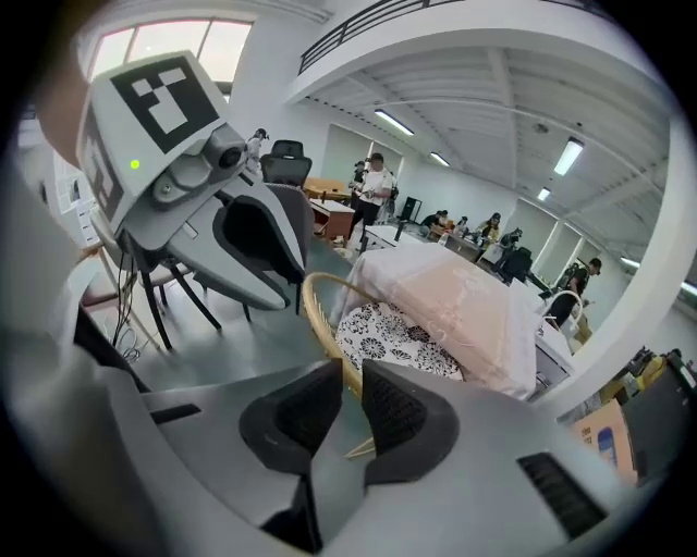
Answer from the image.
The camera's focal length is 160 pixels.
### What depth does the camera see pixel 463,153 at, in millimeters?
Around 3173 millimeters.

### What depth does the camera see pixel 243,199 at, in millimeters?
Around 109 millimeters.

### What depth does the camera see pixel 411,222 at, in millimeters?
Around 5370 millimeters.

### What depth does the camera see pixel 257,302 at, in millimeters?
Around 115 millimeters.

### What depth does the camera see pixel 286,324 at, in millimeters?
Around 975 millimeters.

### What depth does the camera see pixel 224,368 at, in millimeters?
Around 654 millimeters.

